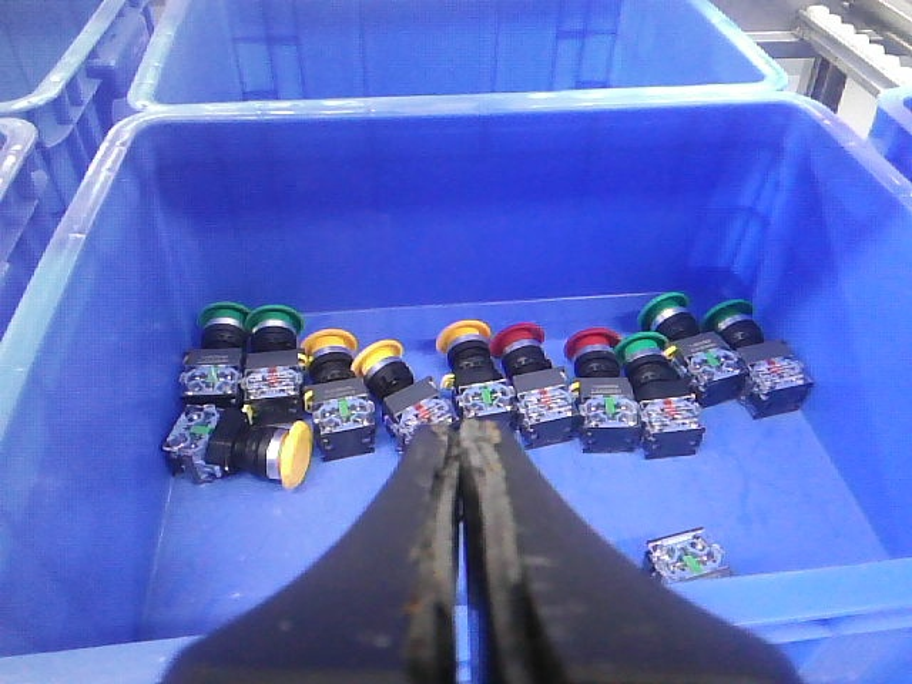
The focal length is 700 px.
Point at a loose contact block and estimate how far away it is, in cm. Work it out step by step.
Position in the image: (688, 557)
Edges: (648, 562), (722, 549)
Span in the image = sqrt((722 - 648)^2 + (562 - 549)^2) = 75 px
True span ≈ 3.9 cm
Distance from the camera = focal length * true span / span in the image = 700 * 3.9 / 75 = 36.4 cm
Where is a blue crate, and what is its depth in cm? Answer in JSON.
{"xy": [86, 257], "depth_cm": 32.0}
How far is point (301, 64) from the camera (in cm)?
70.4
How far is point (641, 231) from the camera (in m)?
0.51
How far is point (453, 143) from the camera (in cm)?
43.8
